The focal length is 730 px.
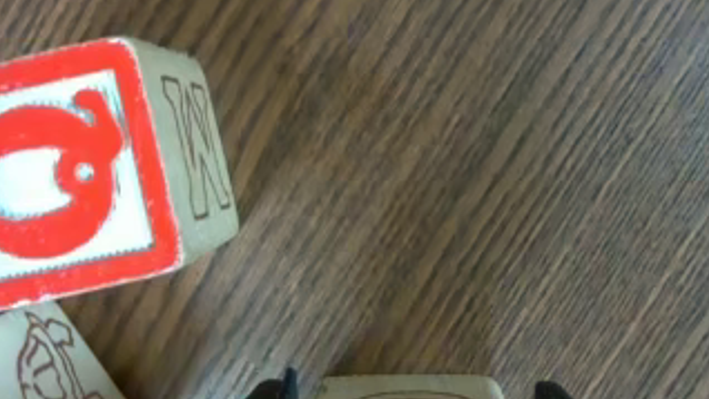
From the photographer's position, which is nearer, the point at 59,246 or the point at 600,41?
the point at 59,246

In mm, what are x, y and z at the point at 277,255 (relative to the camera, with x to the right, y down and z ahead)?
(-12, 9, 121)

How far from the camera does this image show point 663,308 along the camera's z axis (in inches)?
4.63

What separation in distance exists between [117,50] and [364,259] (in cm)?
5.2

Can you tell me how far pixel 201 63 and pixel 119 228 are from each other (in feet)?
0.124

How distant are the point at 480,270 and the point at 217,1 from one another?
0.062 m

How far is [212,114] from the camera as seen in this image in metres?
0.119

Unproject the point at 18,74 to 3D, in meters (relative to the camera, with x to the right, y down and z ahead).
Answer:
(-0.041, -0.015, 0.091)

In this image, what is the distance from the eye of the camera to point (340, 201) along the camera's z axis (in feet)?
0.392

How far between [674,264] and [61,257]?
92mm

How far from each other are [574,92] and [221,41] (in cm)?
5.8

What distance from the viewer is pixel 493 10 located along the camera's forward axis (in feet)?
0.376

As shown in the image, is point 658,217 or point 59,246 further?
point 658,217

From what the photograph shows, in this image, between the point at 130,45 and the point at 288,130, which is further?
the point at 288,130

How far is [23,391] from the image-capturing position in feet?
0.341

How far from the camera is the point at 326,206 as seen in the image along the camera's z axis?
12.0 centimetres

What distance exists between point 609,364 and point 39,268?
0.087 meters

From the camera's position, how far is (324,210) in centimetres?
12.0

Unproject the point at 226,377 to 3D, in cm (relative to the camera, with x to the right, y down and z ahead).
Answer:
(-2.1, 2.9, 12.4)

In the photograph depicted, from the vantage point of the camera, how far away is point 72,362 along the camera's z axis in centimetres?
11.7

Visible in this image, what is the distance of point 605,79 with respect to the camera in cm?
11.4
